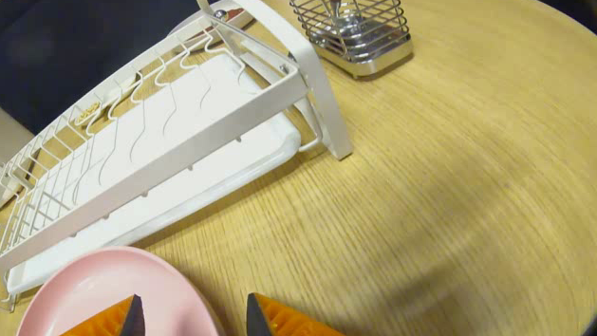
Judging by eye, the white dish rack at (160,134) is 0.321 m from the camera.
The camera sees the spot at pixel (295,238) at a depth of 0.191 m.
The spot at pixel (158,220) is at a depth of 0.205 m.
Between the spot at pixel (105,135) and the spot at pixel (86,32), the more distant from the lens is the spot at pixel (86,32).
From the white dish rack at (160,134) to the spot at pixel (295,238) it is 0.221 m.
The spot at pixel (158,220) and the spot at pixel (86,32) are 0.660 m apart.
In the comparison between the spot at pixel (1,176) and the spot at pixel (22,279), the closer to the camera is the spot at pixel (22,279).
The distance from the camera to the spot at pixel (388,292) is 0.150 m.
